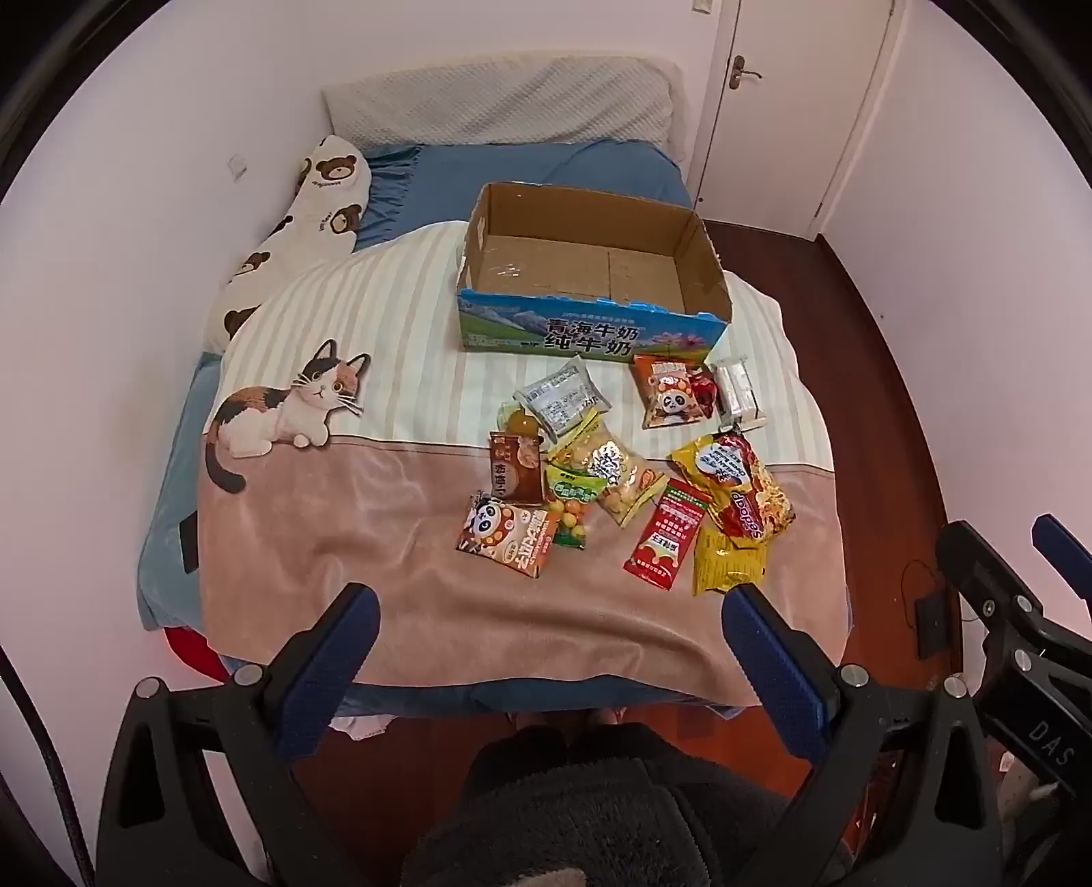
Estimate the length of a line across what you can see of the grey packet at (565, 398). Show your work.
Actual span ≈ 8.3 cm
Edge pixels: (536, 418), (592, 381)
Span in the image = √((592 − 536)² + (418 − 381)²) = 67 px
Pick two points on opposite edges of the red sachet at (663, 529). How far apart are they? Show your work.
Actual span ≈ 5.4 cm
Edge pixels: (648, 522), (690, 544)
Span in the image = √((690 − 648)² + (544 − 522)²) = 47 px
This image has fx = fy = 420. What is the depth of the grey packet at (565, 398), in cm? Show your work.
Distance from the camera = focal length × actual span ÷ span in the image = 420 × 8.3 ÷ 67 = 52.0 cm
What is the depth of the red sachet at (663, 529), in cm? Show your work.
Distance from the camera = focal length × actual span ÷ span in the image = 420 × 5.4 ÷ 47 = 48.3 cm
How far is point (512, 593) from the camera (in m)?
0.42
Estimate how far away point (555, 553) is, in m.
0.45
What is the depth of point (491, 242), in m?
0.57
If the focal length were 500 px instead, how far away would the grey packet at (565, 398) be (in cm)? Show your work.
Distance from the camera = focal length × actual span ÷ span in the image = 500 × 8.3 ÷ 67 = 61.9 cm
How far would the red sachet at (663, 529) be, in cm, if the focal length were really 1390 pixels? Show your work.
Distance from the camera = focal length × actual span ÷ span in the image = 1390 × 5.4 ÷ 47 = 159.7 cm
